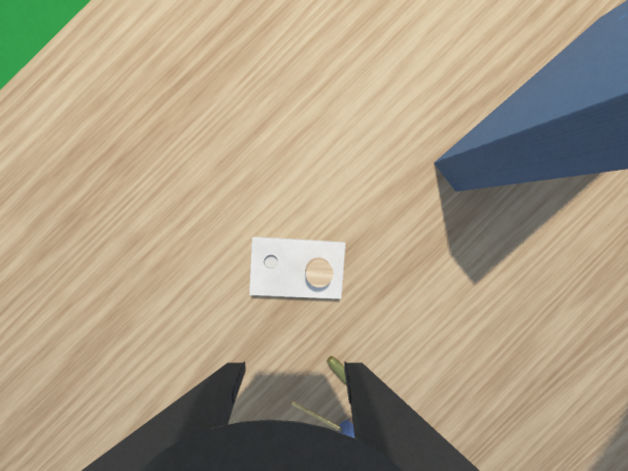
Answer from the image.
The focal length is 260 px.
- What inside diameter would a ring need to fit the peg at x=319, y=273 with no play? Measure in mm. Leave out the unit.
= 24
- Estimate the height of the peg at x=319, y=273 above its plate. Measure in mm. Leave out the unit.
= 15
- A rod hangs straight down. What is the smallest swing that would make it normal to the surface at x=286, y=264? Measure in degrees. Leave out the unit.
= 0
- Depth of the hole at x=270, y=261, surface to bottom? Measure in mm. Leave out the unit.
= 6
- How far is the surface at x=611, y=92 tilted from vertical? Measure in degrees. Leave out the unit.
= 1
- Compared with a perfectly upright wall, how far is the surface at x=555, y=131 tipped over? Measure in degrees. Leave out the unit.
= 0
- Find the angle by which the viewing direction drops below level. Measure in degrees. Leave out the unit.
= 83
